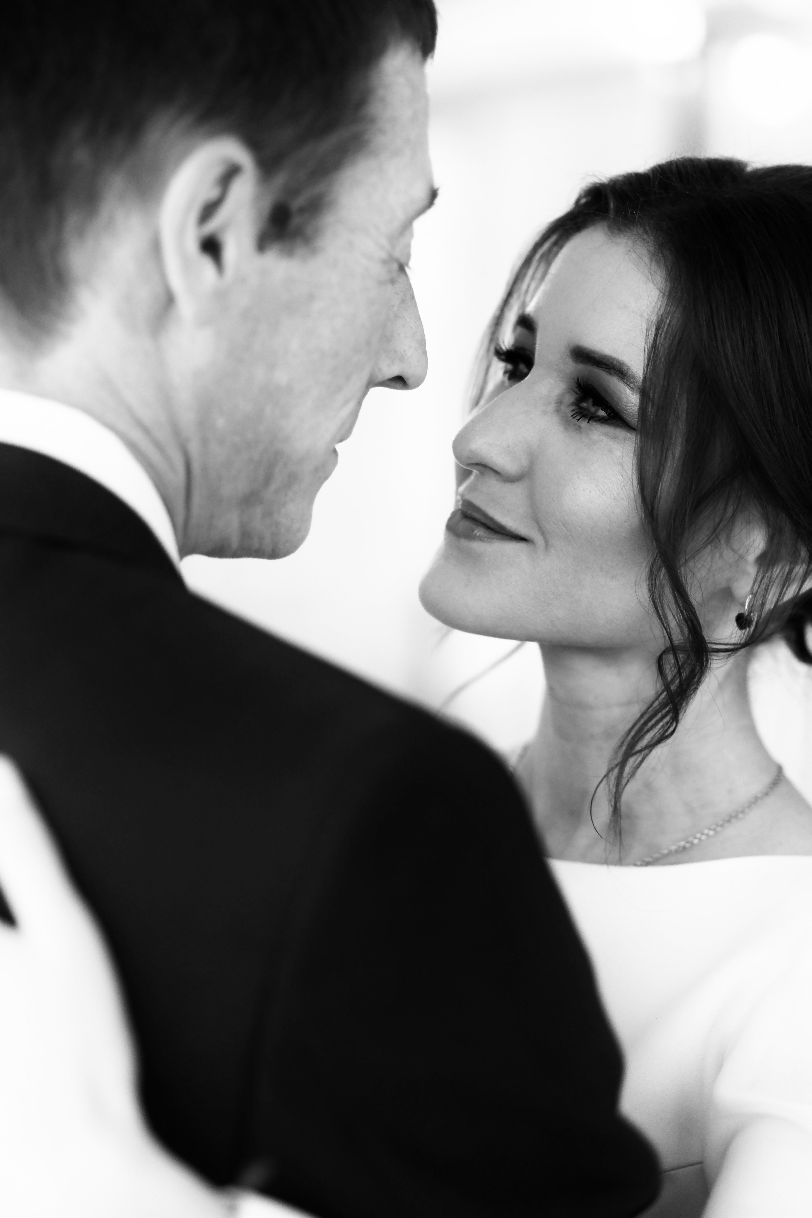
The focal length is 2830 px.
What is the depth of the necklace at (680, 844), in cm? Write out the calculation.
Opposite edges: (512, 768), (778, 786)
Real size ≈ 12.3 cm
Apparent size = √((778 - 512)² + (786 - 768)²) = 267 px
Distance = focal length · real size / apparent size = 2830 · 12.3 / 267 = 130.4 cm
